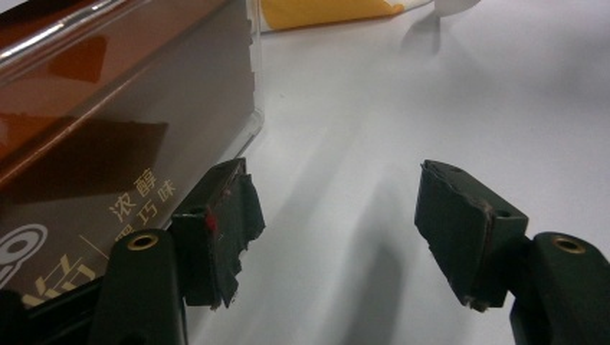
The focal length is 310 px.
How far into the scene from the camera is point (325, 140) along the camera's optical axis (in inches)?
5.76

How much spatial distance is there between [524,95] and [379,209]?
0.119 meters

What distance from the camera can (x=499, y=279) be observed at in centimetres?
6.6

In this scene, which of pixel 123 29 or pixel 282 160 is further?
pixel 282 160

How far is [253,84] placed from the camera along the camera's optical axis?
130mm

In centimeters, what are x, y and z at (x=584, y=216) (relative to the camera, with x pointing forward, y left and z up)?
(13.0, -11.8, -1.8)

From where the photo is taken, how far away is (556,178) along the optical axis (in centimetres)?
14.1

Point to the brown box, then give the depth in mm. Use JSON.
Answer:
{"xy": [108, 144], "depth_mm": 73}

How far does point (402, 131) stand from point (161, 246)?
0.122 meters

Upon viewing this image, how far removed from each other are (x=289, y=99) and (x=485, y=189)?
10.8cm

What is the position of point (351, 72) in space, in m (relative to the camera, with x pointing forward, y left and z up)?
(0.176, -0.026, 0.056)

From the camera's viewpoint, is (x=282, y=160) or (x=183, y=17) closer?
(x=183, y=17)

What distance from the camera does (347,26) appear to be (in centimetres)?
20.2

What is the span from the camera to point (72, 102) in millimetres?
61

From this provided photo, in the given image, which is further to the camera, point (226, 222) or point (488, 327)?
point (488, 327)

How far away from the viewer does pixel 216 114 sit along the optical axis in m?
0.112

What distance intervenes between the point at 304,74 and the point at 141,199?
0.372 feet

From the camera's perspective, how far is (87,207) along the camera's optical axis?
0.241 feet
